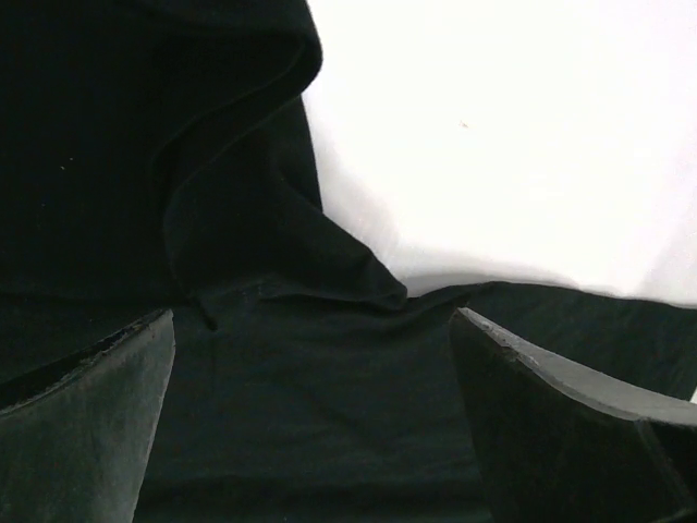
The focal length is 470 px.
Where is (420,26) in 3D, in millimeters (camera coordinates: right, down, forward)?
(28, -91, 184)

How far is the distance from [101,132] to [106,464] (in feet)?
0.305

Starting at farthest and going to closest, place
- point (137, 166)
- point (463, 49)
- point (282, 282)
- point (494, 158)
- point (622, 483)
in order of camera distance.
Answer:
1. point (494, 158)
2. point (463, 49)
3. point (282, 282)
4. point (137, 166)
5. point (622, 483)

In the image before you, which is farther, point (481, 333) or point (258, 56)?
point (258, 56)

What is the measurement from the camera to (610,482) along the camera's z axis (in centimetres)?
7.1

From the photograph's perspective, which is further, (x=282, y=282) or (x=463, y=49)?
(x=463, y=49)

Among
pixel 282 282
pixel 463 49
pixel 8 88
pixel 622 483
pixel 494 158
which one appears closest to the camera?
pixel 622 483

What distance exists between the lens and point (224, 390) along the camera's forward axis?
0.190 meters

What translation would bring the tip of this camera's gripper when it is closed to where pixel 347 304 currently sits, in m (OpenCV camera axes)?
(0.012, 0.000, 0.060)

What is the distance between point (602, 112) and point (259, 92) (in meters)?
0.206

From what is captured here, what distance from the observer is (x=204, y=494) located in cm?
20.2

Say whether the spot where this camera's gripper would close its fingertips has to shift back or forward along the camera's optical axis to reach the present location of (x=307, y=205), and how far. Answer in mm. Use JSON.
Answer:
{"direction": "forward", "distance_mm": 26}

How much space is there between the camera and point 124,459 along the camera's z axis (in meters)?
0.106

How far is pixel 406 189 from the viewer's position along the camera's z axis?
0.207m

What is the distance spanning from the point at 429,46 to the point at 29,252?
16.2 cm

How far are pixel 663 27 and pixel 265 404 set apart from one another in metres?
0.291

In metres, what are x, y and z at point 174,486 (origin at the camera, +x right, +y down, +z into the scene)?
(-0.074, 0.095, 0.192)

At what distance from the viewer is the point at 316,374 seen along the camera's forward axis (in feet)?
0.702

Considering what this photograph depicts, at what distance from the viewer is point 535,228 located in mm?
267

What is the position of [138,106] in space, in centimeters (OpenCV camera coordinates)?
(-6.4, -4.7, 13.7)

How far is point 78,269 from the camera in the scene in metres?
0.143

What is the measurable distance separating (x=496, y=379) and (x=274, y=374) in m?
0.112

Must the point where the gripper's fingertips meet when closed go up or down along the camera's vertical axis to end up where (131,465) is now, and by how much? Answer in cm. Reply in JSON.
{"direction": "down", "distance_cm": 3.1}

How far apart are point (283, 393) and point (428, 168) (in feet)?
0.390

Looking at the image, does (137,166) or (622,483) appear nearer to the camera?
(622,483)

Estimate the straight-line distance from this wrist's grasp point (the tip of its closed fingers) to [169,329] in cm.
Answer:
4.3

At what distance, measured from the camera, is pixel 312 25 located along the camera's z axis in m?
0.151
